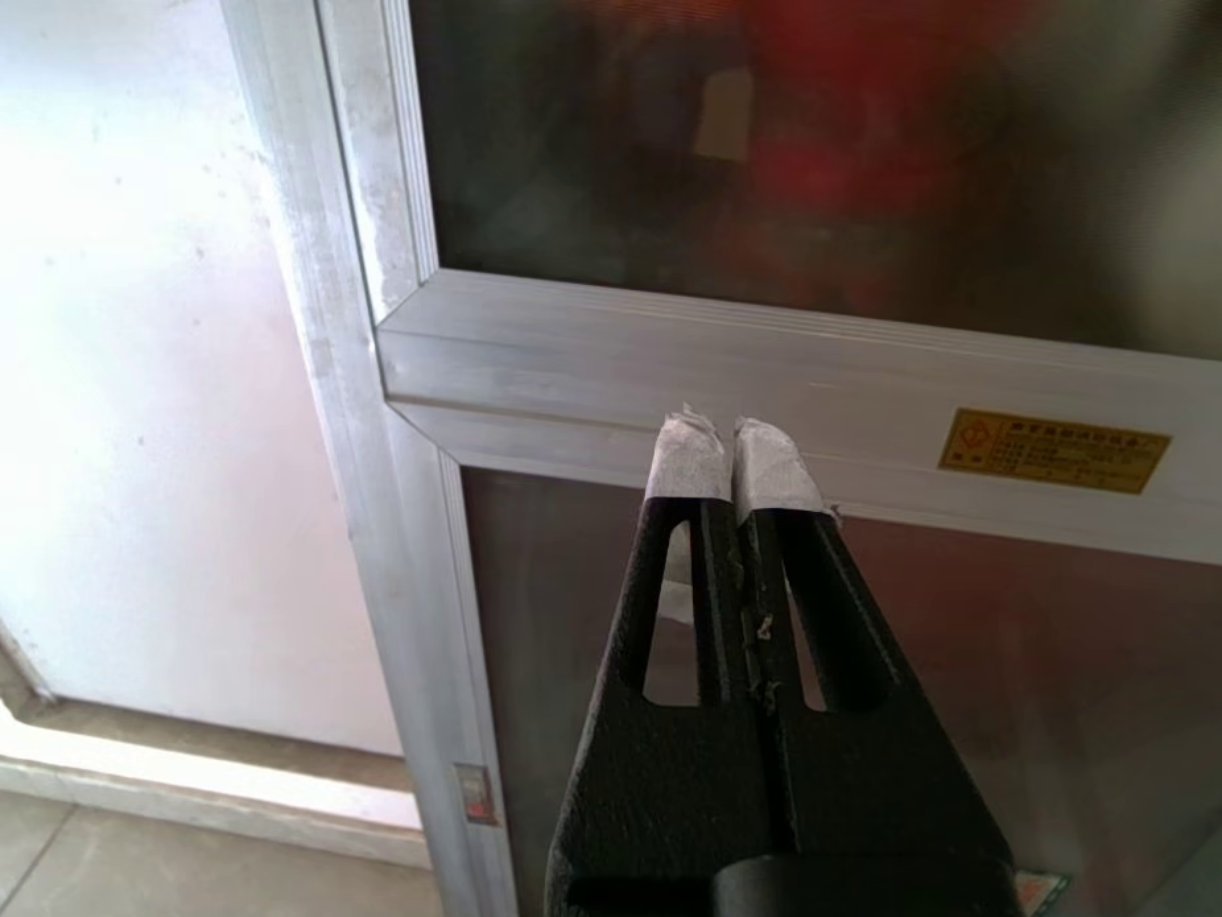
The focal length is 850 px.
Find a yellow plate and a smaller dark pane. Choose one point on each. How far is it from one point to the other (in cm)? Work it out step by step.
Yellow plate: pixel (1053, 450), depth ≈ 36.8 cm
Smaller dark pane: pixel (1060, 714), depth ≈ 48.2 cm
Difference across the image ≈ 15.9 cm
Depth difference = 48.2 - 36.8 = 11.4 cm
Total distance = √(difference across the image² + depth difference²) = √(15.9² + 11.4²) = 19.6 cm
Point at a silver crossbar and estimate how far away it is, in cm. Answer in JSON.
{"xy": [862, 397], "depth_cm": 36.8}
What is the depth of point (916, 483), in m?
0.39
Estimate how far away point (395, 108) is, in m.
0.32
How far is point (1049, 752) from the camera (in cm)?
50.6
